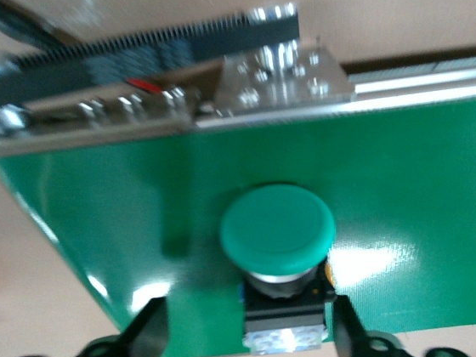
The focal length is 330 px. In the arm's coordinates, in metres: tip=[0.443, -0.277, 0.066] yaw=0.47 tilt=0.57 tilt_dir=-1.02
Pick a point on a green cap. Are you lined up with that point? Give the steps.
Green cap: pixel (278, 228)
Spot straight below the gripper: (251, 307)
Error right in the image ≈ 0.013 m
Error up in the image ≈ 0.061 m
Image right, in the arm's axes = (cos(yaw), sin(yaw)) = (cos(0.47), sin(0.47)) = (0.892, 0.453)
Image up, in the arm's axes = (-sin(yaw), cos(yaw)) = (-0.453, 0.892)
Move = error right * image right + error up * image up = 0.013 * (0.892, 0.453) + 0.061 * (-0.453, 0.892) = (-0.016, 0.060) m
Target = tip + move = (0.443, -0.277) + (-0.016, 0.060) = (0.427, -0.217) m
Length of the move = sqrt((-0.016)^2 + 0.060^2) = 0.062 m
Lined up (within 0.02 m)? 0.062 >= 0.02, so no
